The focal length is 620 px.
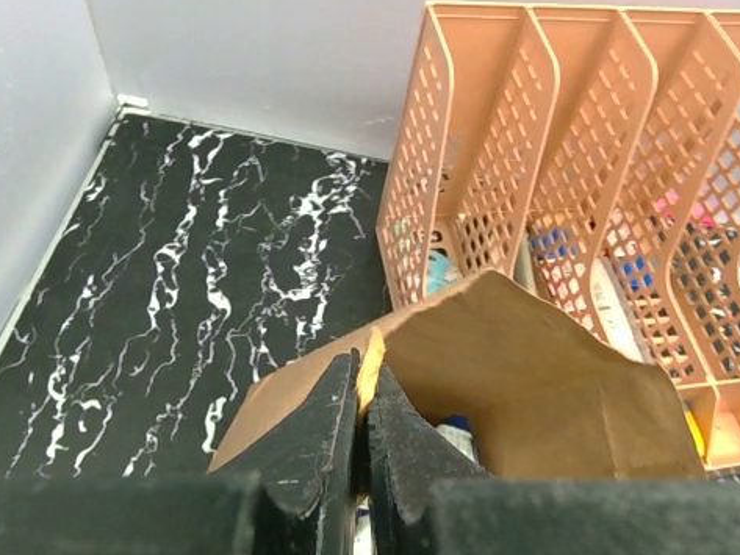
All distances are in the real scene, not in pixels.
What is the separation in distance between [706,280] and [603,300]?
0.353 ft

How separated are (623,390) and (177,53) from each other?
59.7 cm

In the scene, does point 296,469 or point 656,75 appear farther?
point 656,75

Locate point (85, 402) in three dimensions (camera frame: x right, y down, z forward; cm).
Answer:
(-25.2, 11.1, 53.6)

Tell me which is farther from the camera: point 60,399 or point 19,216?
point 19,216

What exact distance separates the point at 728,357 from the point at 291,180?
50.2 cm

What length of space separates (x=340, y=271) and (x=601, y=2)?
36.5 centimetres

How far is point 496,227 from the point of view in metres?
0.57

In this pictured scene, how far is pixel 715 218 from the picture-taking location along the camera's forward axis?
0.62 meters

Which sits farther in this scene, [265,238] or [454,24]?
[265,238]

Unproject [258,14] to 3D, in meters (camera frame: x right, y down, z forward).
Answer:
(-0.115, -0.272, 0.642)

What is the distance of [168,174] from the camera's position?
27.26 inches

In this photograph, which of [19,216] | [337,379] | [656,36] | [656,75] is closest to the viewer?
[337,379]

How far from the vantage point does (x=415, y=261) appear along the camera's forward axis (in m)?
0.55

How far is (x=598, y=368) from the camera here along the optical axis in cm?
32.8

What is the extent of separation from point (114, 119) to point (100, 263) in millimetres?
212

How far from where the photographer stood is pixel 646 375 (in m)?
0.31

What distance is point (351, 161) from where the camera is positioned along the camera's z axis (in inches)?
29.04

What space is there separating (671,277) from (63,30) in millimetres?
696

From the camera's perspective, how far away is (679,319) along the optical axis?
0.56 m

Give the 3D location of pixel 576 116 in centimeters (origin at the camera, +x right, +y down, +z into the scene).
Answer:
(19.0, -14.8, 56.7)

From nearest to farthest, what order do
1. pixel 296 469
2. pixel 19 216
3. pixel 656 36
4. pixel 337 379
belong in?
1. pixel 296 469
2. pixel 337 379
3. pixel 656 36
4. pixel 19 216

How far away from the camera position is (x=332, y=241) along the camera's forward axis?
2.191 ft
